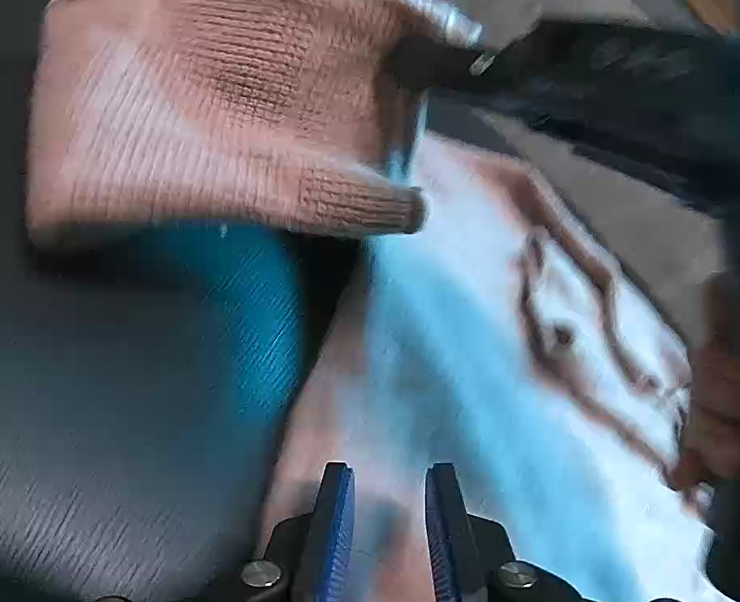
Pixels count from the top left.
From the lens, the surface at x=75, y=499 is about 0.087 m away.
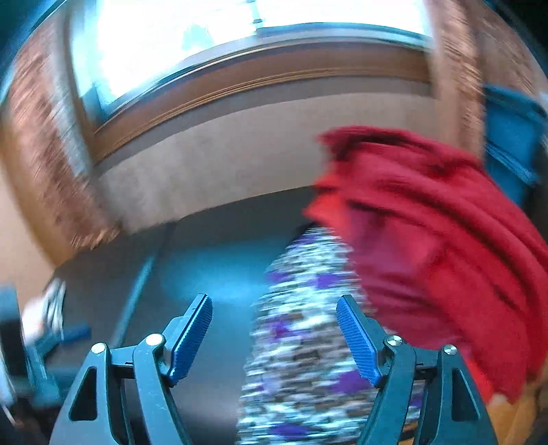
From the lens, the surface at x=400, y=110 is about 0.575 m away.
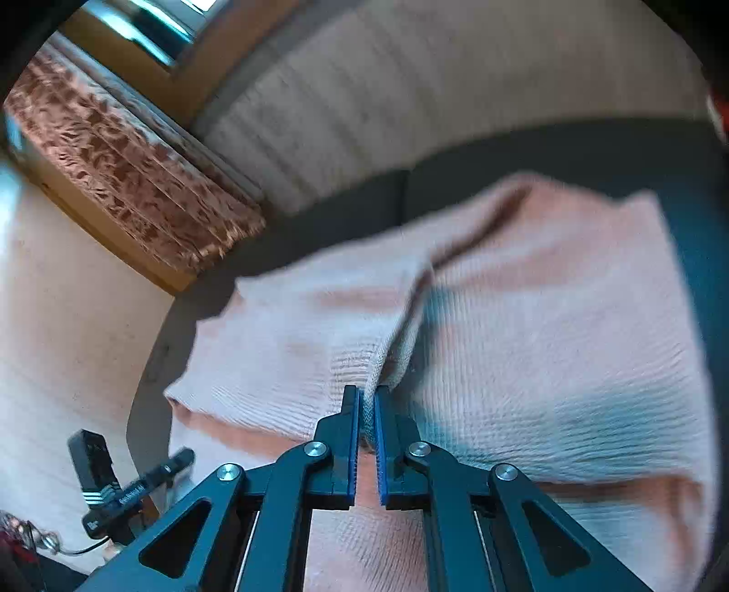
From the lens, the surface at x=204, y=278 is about 0.645 m away.
